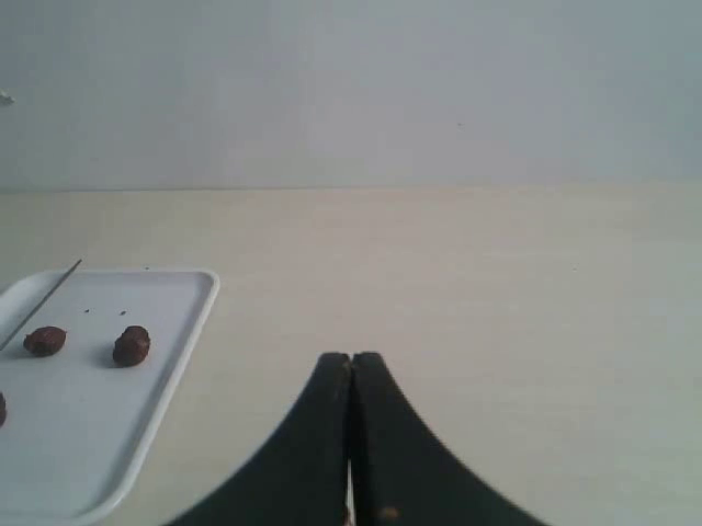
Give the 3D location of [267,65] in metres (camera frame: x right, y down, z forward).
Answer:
(-0.095, -0.203, 0.623)

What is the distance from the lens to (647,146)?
0.649 m

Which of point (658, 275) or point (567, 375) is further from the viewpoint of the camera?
point (658, 275)

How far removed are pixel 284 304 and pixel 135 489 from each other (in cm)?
19.4

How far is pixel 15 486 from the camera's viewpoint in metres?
0.324

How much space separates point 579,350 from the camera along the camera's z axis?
1.373 ft

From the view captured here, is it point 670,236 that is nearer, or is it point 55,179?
point 670,236

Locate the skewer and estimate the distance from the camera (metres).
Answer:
(44, 299), 0.492 metres

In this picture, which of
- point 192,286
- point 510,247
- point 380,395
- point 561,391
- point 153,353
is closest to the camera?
point 380,395

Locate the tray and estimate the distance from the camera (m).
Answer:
[100, 439], 0.355 m

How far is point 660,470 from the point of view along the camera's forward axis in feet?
1.067

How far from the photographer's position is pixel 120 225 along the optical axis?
626 millimetres

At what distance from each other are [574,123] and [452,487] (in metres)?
0.646

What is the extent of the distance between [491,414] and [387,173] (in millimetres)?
383

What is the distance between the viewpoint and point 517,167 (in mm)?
672

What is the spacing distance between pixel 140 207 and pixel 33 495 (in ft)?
1.322

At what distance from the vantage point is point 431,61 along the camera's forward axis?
611mm

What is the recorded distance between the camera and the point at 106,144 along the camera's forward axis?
0.687 metres

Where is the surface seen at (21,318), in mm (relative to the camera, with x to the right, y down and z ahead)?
(-281, 66, 467)
